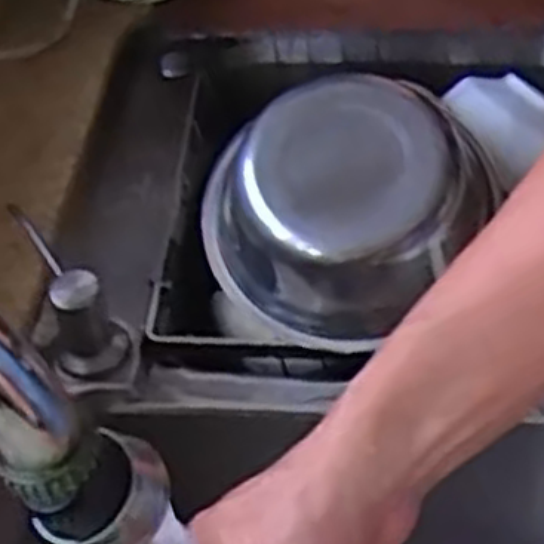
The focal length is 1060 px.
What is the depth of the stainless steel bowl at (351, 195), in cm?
65.1
